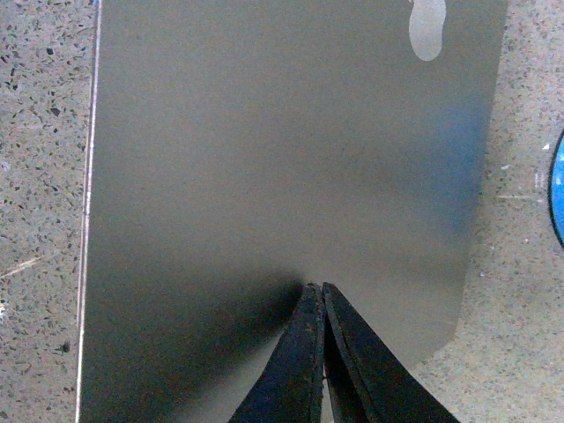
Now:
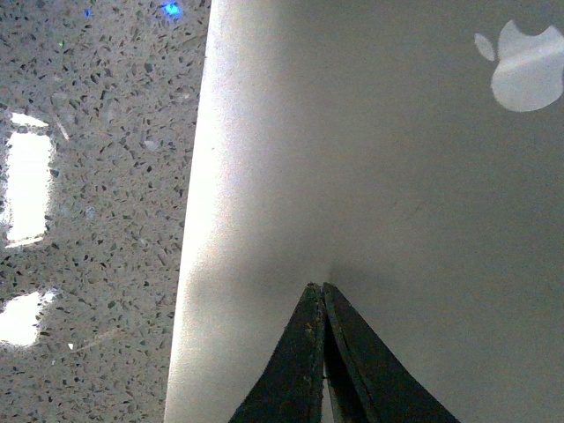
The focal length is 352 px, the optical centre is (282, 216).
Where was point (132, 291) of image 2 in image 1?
[46, 227]
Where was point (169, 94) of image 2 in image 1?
[68, 72]
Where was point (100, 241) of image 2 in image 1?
[17, 188]
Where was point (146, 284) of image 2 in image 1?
[58, 221]
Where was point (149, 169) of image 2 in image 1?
[55, 130]
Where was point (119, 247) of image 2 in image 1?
[33, 192]
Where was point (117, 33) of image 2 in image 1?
[21, 22]
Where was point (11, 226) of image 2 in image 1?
out of view
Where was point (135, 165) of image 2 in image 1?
[43, 127]
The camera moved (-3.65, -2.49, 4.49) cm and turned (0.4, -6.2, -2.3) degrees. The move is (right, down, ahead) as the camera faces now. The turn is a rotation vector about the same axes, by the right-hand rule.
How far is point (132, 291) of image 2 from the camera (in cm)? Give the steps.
In image 1: (46, 227)
Lens distortion: small
Without the rotation = (46, 227) rotated by (-0.4, 6.2, 2.3) degrees = (97, 221)
Parallax in y = 221 − 291 = -70 px
Pixels from centre = 221 − 216 = 5 px
Depth = (focal length × move down − pixels from centre × move ahead) / parallax = (352 × (-2.49) − 5 × 4.49) / (-70) = (-876.48 − 22.45) / (-70) = -898.93 / (-70) = 12.8 cm
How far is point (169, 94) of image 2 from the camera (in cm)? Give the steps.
In image 1: (68, 72)
Lens distortion: small
Without the rotation = (68, 72) rotated by (-0.4, 6.2, 2.3) degrees = (123, 76)
Parallax in x = 123 − 169 = -46 px
Pixels from centre = 123 − 282 = -159 px
Depth = (focal length × move right − pixels from centre × move ahead) / parallax = (352 × (-3.65) − (-159) × 4.49) / (-46) = (-1284.8 − (-713.91)) / (-46) = -570.89 / (-46) = 12.4 cm
